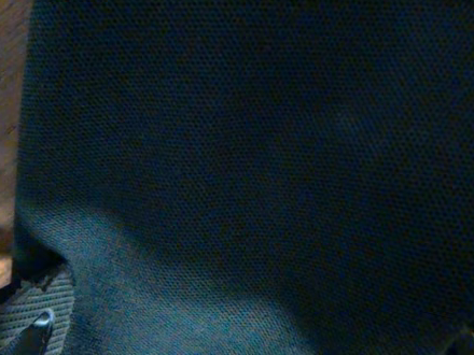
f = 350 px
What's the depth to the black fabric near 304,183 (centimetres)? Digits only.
8.0
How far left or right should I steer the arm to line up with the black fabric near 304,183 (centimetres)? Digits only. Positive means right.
+1.4
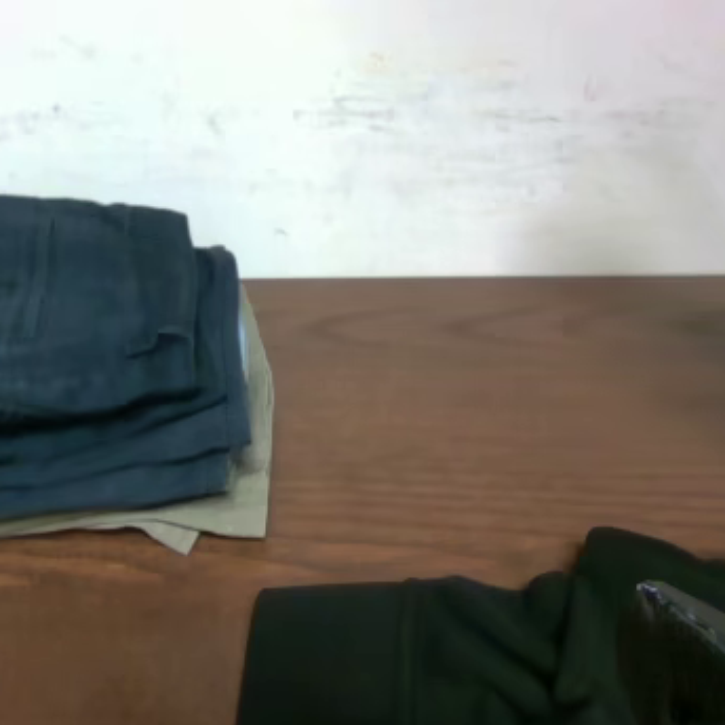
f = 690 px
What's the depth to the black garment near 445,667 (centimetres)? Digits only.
27.5
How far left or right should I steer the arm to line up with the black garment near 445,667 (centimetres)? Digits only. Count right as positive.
+6.0
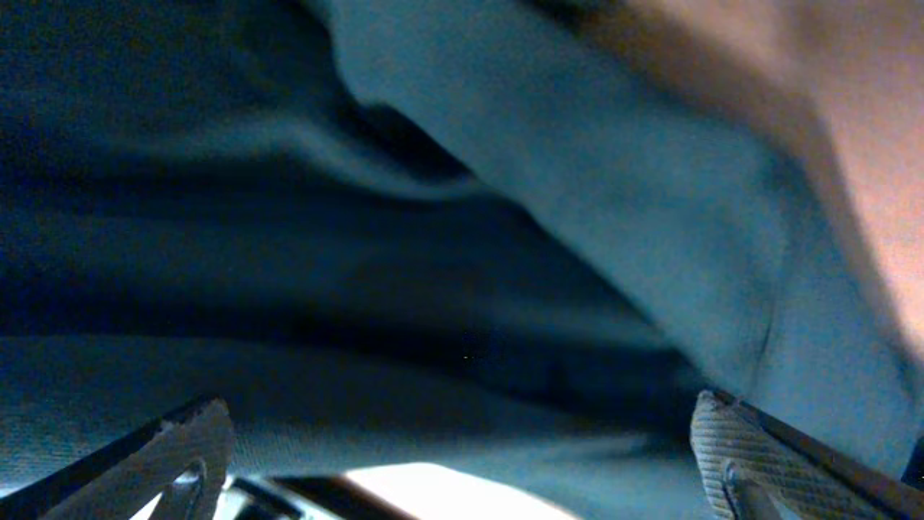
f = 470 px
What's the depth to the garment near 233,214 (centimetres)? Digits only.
19.6
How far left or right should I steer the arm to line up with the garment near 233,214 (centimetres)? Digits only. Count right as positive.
-9.5
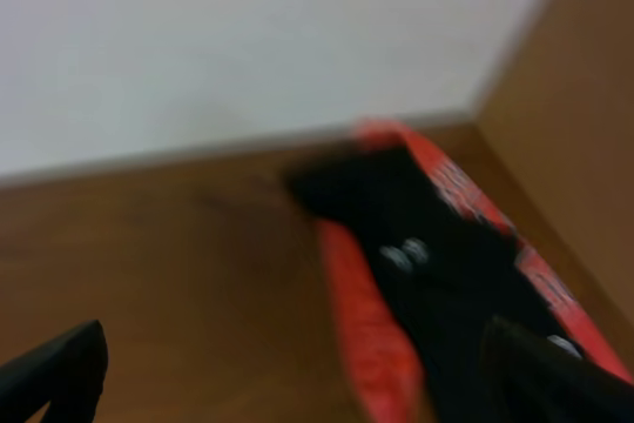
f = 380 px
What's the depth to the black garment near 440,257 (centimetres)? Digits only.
44.7
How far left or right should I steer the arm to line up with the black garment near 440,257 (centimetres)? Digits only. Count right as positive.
+17.5
